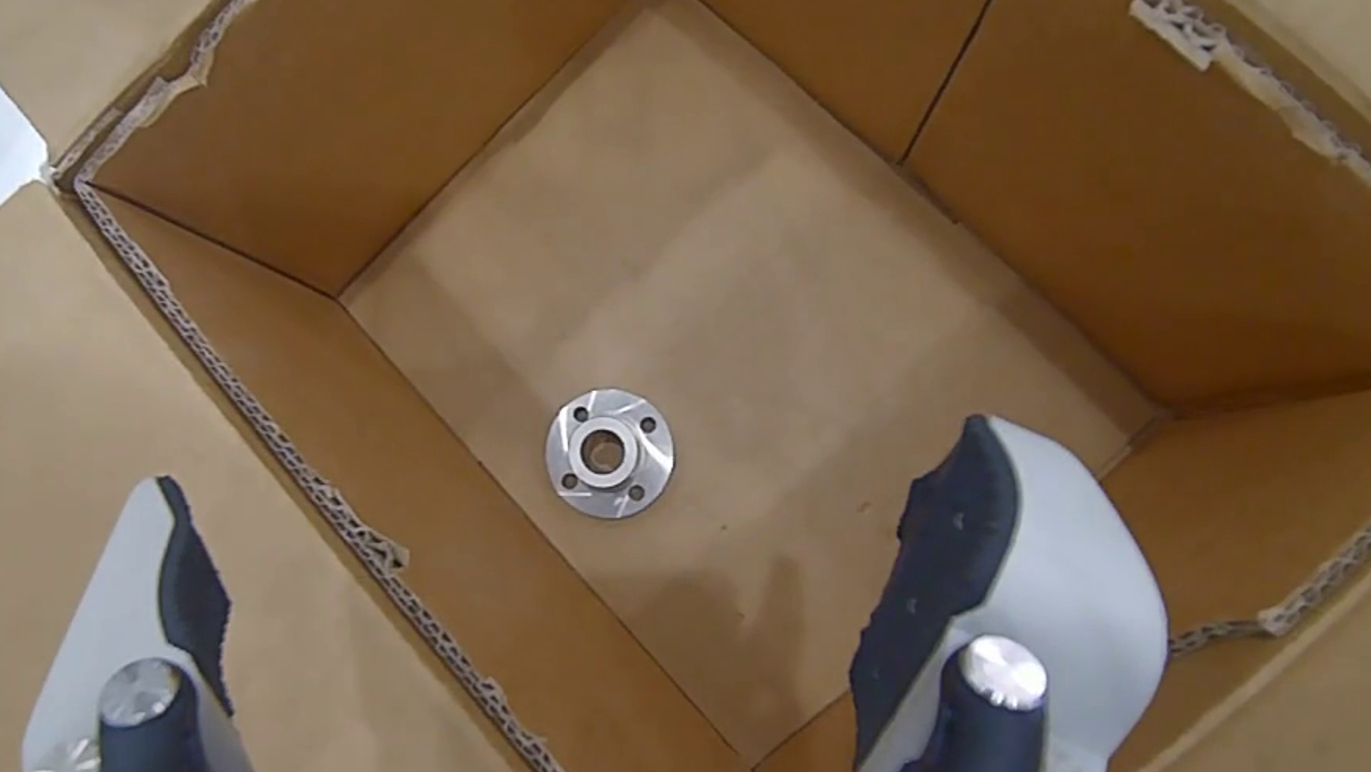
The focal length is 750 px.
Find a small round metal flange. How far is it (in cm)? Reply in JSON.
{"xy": [610, 452], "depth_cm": 32.8}
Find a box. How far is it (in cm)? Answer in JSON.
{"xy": [827, 50], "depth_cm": 28.7}
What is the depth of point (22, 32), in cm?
21.4
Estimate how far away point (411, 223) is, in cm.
35.9
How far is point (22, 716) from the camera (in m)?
0.184
